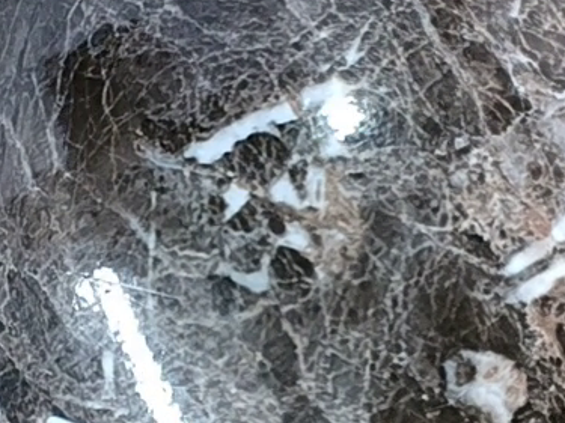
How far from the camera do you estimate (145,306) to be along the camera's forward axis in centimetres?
11.0

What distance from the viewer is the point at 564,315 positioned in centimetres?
8.5

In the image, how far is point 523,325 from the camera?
8.7 centimetres

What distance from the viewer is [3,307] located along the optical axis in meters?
0.12

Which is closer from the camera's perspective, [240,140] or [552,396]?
[552,396]

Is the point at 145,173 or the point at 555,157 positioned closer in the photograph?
the point at 555,157

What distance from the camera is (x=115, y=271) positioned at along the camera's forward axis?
0.11 metres

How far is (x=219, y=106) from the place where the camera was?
115 millimetres

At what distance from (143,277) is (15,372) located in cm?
4.8

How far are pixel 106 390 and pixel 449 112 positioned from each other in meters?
0.10

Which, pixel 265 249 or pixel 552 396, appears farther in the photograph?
pixel 265 249

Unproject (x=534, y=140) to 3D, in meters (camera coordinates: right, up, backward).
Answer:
(0.049, 0.015, -0.093)

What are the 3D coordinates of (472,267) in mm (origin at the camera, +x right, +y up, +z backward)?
(36, -10, -92)

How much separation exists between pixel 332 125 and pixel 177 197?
0.04 meters

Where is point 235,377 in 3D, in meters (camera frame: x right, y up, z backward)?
(-0.010, -0.034, -0.101)

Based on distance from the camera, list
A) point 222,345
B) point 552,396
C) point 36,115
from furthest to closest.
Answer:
point 36,115, point 222,345, point 552,396

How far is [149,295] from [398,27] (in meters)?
0.08

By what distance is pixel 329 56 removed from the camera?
109mm

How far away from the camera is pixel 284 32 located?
11.4cm

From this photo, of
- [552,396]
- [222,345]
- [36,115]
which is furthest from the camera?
[36,115]

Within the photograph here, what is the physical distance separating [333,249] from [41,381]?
0.264 feet

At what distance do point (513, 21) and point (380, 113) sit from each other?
0.04 metres

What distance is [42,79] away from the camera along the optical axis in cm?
13.4
